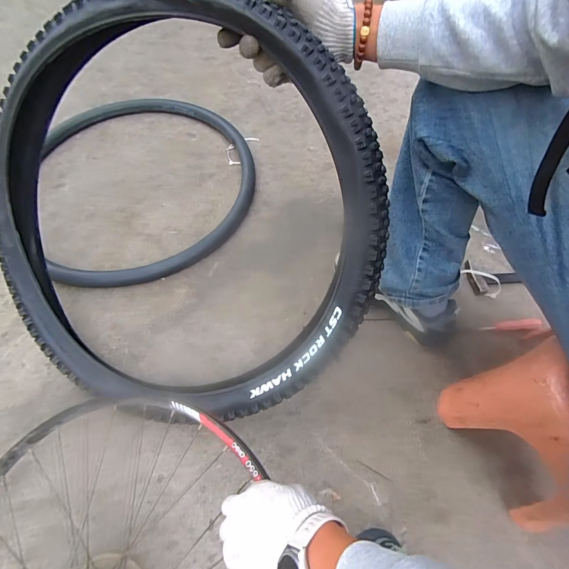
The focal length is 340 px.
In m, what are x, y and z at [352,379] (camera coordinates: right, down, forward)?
(0.139, 0.188, 0.696)

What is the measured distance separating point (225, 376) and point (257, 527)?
0.315m

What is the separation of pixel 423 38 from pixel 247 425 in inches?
25.79

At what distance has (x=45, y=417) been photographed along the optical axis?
654 mm

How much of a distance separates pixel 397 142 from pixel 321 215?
15.33 inches

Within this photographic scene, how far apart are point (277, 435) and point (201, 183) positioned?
0.664 metres

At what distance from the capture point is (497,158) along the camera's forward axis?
416 millimetres

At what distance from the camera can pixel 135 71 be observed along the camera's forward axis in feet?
3.691

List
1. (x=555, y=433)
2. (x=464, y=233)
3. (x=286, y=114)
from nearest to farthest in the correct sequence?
(x=555, y=433) < (x=464, y=233) < (x=286, y=114)

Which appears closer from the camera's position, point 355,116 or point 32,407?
point 355,116

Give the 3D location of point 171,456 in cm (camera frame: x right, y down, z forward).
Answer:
(-19.9, 30.1, 63.5)

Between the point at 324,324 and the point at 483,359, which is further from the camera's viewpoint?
the point at 483,359

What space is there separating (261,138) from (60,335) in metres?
0.742

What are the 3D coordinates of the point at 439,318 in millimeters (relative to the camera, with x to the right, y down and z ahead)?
(296, 61, 644)

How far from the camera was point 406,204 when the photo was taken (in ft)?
1.895

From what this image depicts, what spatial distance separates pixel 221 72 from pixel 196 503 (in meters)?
1.250

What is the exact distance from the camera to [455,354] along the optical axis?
0.722m

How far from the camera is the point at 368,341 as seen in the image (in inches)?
28.56

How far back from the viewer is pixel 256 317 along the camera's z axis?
0.753 metres

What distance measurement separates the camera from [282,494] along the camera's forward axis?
416 mm

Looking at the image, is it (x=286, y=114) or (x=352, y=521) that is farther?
(x=286, y=114)

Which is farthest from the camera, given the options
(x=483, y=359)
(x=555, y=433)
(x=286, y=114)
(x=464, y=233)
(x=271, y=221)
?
(x=286, y=114)

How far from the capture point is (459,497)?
1.991ft
